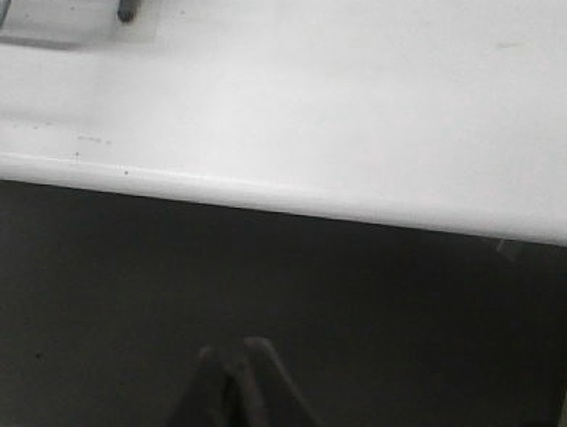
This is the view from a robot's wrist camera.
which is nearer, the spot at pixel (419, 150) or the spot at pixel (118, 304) spot at pixel (419, 150)
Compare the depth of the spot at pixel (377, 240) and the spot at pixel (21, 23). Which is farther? spot at pixel (377, 240)
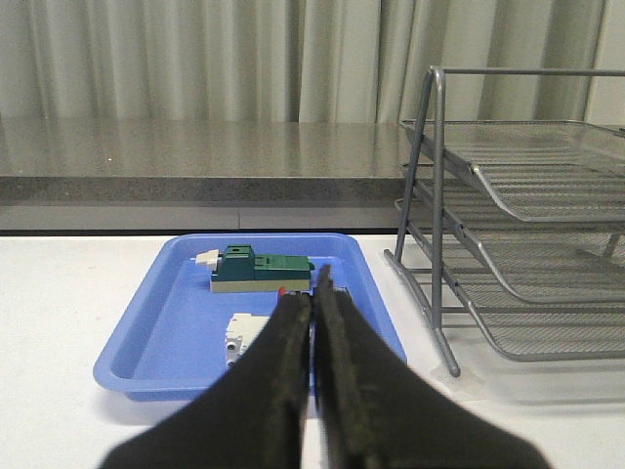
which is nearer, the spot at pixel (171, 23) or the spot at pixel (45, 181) spot at pixel (45, 181)
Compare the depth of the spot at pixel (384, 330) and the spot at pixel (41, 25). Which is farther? spot at pixel (41, 25)
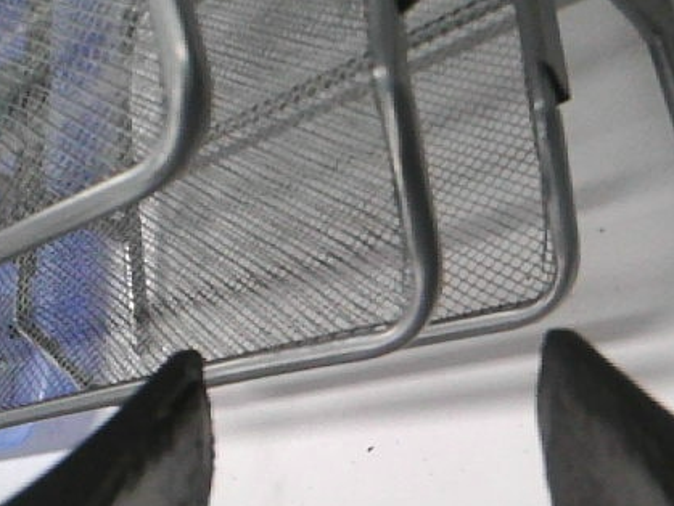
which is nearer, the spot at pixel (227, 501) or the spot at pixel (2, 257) spot at pixel (2, 257)
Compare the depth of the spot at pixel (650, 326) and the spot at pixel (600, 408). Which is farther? spot at pixel (650, 326)
